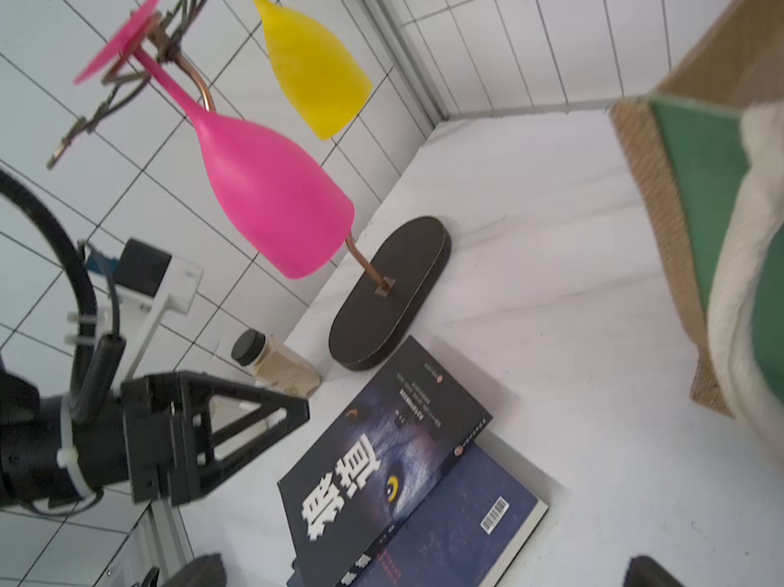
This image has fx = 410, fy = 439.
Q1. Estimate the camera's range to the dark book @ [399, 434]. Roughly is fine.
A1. About 37 cm

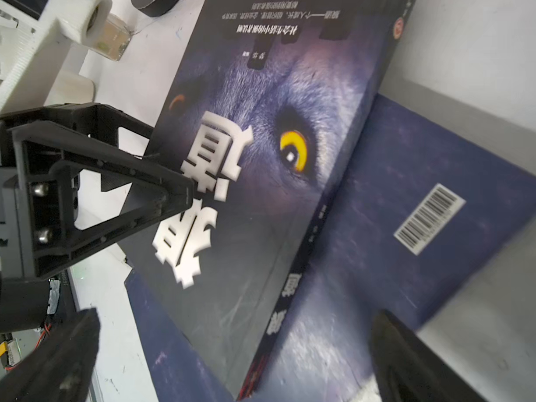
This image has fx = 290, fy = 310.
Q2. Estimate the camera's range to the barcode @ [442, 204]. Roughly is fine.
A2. About 11 cm

